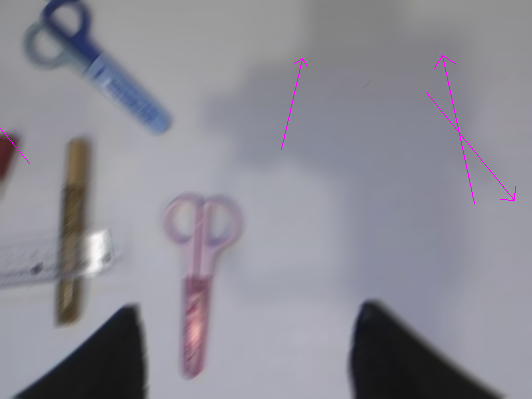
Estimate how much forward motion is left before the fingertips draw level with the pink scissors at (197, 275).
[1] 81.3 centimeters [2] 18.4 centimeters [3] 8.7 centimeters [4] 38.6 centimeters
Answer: 2
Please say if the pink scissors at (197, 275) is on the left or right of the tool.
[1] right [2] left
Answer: 2
